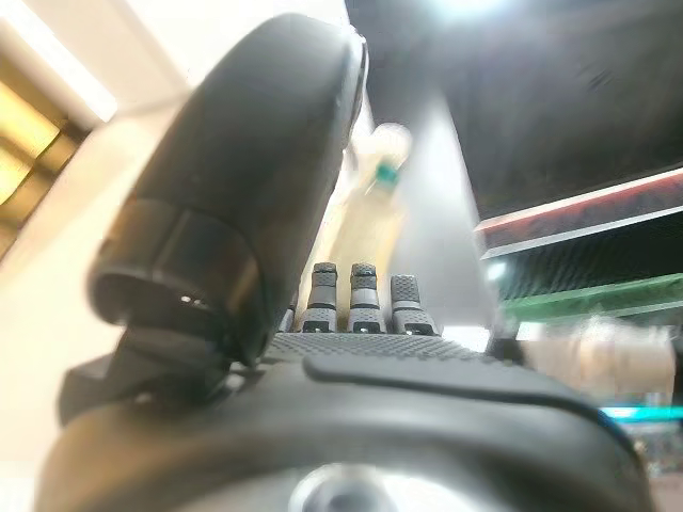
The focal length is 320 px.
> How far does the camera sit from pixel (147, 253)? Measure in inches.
approximately 1.9 in
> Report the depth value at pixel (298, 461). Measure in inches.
approximately 1.9 in
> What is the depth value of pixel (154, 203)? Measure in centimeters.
approximately 5.2 cm
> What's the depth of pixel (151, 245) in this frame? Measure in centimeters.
approximately 4.9 cm
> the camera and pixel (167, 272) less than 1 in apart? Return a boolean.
false
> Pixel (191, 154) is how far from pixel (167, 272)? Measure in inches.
approximately 0.8 in
